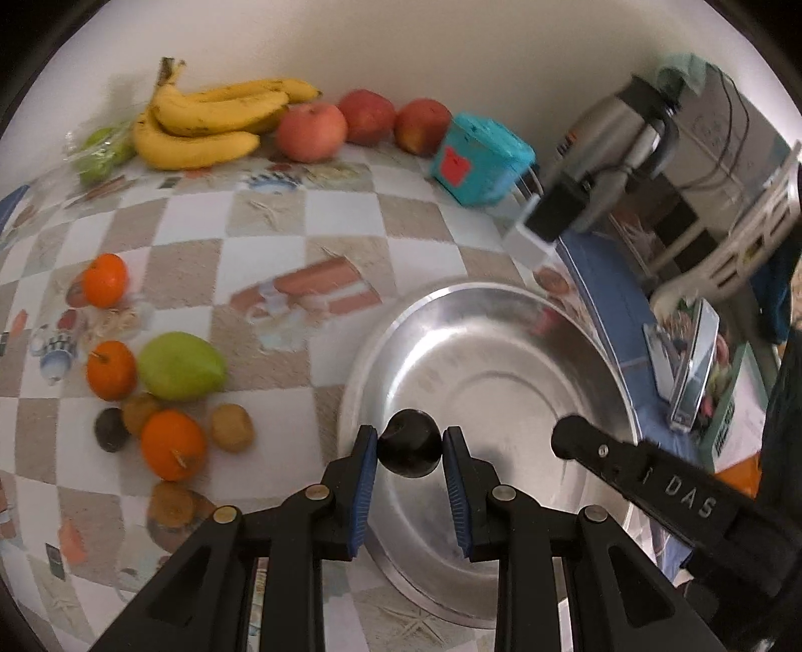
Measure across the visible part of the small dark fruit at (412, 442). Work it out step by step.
True size ≈ 2.8 cm
Edge pixels: (397, 474), (427, 414)
Size in pixels = √((427 − 397)² + (474 − 414)²) = 67 px
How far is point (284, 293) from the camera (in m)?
0.197
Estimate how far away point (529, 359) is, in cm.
23.7
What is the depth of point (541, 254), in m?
0.278
